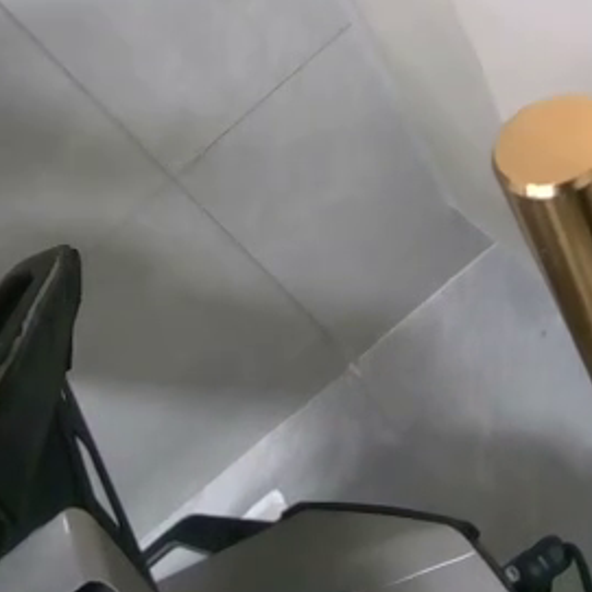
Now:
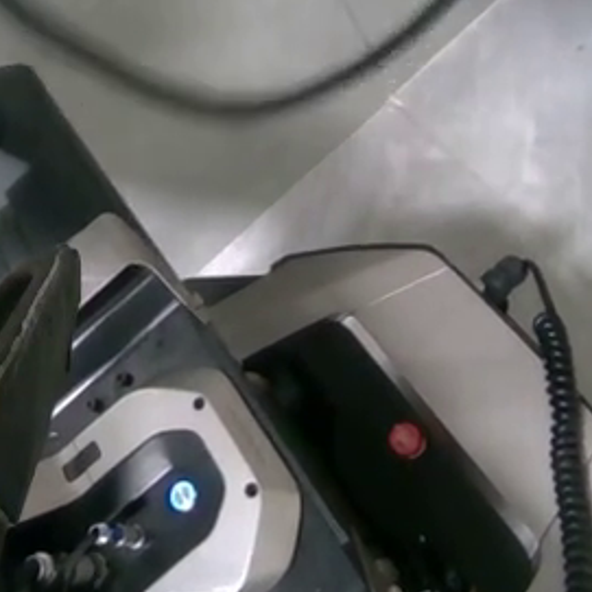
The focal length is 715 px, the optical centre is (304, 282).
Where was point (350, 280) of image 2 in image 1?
[367, 552]
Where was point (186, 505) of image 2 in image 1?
out of view
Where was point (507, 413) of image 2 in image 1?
out of view
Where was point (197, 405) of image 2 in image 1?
out of view
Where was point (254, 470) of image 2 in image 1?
out of view
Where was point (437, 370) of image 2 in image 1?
out of view
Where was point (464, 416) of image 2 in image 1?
out of view
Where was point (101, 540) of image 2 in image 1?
out of view
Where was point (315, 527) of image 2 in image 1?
out of view
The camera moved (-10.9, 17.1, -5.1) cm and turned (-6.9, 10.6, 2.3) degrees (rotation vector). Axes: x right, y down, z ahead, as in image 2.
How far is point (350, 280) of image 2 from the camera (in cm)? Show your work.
In image 1: (367, 552)
Lens distortion: small
With the camera's turn undone = (367, 552) rotated by (6.9, -10.6, -2.3) degrees = (243, 457)
Parallax in y = 457 - 280 = 177 px
Pixels from centre = 457 - 282 = 175 px
Depth = (focal length × move down - pixels from centre × move ahead) / parallax = (715 × 17.1 - 175 × (-5.1)) / 177 = (12226.5 - (-892.5)) / 177 = 13119 / 177 = 74.1 cm
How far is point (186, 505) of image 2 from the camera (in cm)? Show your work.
In image 1: out of view, so can't triangulate
Depth by eye ≈ 49.9 cm
